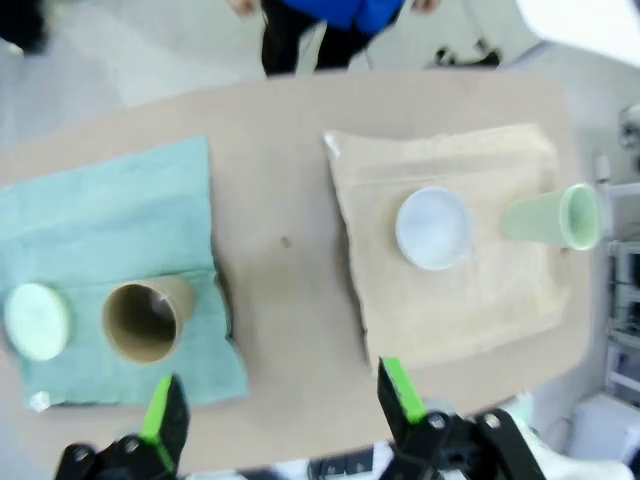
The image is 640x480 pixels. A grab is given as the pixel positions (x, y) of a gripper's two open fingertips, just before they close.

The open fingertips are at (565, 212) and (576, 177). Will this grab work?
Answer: Yes

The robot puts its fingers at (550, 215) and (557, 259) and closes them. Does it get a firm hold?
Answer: No

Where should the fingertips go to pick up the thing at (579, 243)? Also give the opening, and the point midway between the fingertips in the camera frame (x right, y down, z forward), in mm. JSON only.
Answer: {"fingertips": [[557, 184], [560, 250]], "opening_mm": 90, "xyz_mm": [336, -41, 413]}

